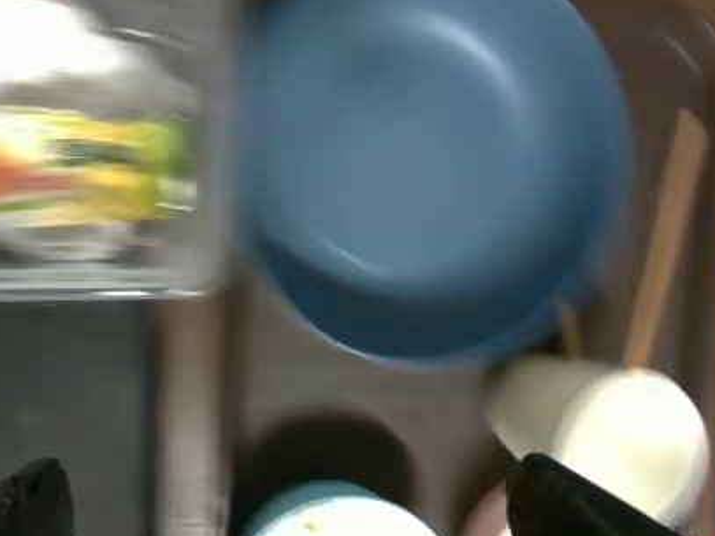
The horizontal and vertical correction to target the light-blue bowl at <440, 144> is 0.087 metres right and 0.002 metres up.
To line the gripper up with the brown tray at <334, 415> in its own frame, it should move 0.029 metres right and 0.139 metres down.
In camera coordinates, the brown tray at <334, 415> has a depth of 0.327 metres.
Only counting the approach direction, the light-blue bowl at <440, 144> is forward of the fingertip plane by 0.250 metres.
